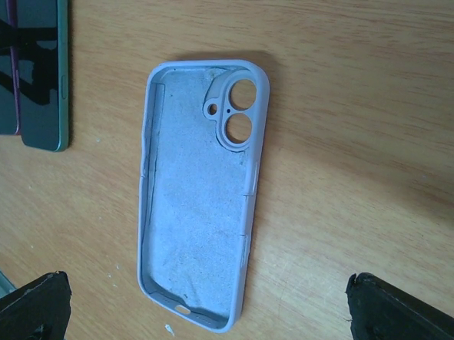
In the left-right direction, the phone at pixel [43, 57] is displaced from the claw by 5.2in left.
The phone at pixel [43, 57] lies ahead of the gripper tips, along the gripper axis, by 7.3in.
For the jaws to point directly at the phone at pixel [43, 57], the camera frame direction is up.
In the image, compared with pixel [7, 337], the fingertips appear higher.
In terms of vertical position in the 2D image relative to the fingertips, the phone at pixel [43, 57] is further up.
